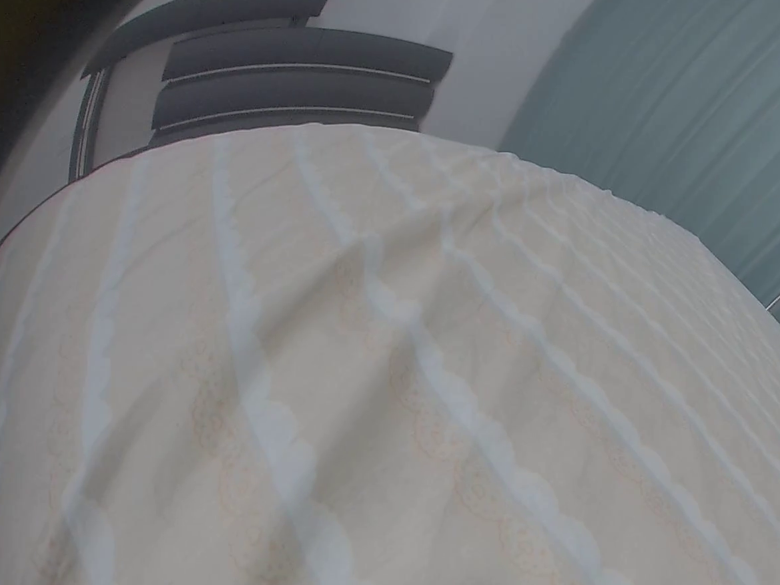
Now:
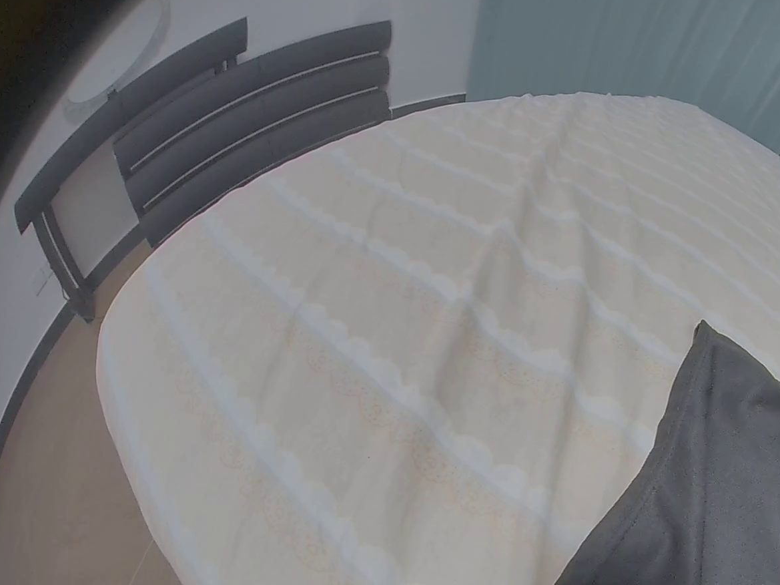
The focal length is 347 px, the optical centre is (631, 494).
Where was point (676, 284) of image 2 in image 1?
[559, 501]
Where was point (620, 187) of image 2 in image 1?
[548, 288]
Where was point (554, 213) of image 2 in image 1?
[388, 301]
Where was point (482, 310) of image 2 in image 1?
[98, 527]
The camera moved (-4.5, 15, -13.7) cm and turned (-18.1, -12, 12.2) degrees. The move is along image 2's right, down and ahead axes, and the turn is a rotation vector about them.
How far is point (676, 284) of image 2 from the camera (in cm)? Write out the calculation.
Same point in image 1: (559, 501)
Lens distortion: too large to triangulate
Estimated depth: about 28.5 cm
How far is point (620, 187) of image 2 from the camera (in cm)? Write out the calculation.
Same point in image 1: (548, 288)
Lens distortion: too large to triangulate
Estimated depth: about 32.8 cm
